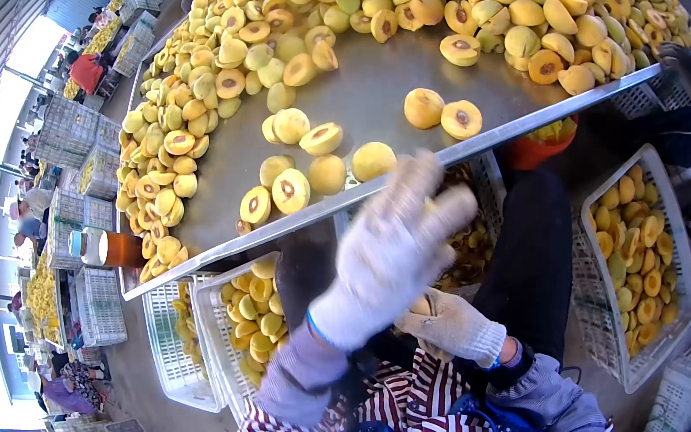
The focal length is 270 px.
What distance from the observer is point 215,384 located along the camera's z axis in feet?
2.069

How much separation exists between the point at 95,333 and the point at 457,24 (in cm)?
220.6

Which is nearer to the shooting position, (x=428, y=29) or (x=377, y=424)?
(x=377, y=424)

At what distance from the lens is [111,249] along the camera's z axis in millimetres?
526

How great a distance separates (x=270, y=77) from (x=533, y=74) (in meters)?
0.507

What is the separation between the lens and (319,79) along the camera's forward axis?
1.649 ft

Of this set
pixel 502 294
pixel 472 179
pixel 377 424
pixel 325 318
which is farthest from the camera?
pixel 472 179

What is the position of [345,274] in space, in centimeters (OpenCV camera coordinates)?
(0.0, 5.3, 24.2)

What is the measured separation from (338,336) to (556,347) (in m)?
0.328

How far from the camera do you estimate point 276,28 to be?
0.503 meters

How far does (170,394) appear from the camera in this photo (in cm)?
69.1

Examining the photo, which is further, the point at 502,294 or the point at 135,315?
the point at 135,315

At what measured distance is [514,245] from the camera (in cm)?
31.5

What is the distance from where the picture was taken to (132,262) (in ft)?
1.990

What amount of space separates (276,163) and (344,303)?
0.302 metres

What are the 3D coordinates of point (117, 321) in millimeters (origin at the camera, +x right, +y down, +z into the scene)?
(-1530, 731, 1245)

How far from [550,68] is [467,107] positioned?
191 mm

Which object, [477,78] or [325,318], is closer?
[325,318]

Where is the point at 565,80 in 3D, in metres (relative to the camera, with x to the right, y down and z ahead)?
(0.362, -0.216, 0.289)

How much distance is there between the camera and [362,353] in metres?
0.282

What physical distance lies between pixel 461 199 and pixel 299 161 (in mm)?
357

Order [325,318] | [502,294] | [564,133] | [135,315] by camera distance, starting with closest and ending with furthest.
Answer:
[325,318]
[502,294]
[564,133]
[135,315]

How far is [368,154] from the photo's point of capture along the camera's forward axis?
1.288 feet
